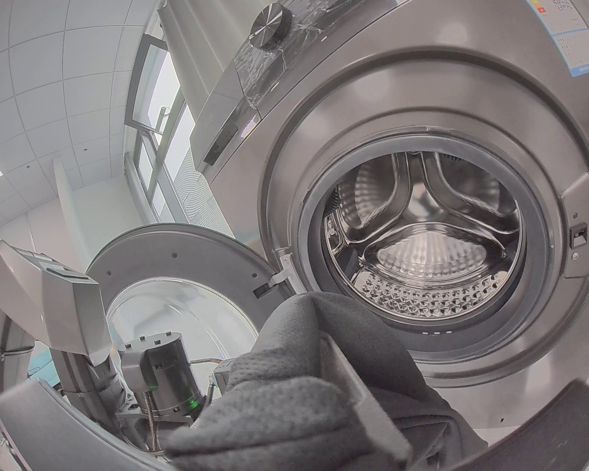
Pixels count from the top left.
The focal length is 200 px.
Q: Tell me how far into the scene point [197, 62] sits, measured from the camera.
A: ~85.4 cm
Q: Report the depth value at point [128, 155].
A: ~278.1 cm
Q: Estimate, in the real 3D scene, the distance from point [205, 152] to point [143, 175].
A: ~371.7 cm
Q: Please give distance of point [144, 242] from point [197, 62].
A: ~125.2 cm
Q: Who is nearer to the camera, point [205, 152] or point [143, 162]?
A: Point [205, 152]
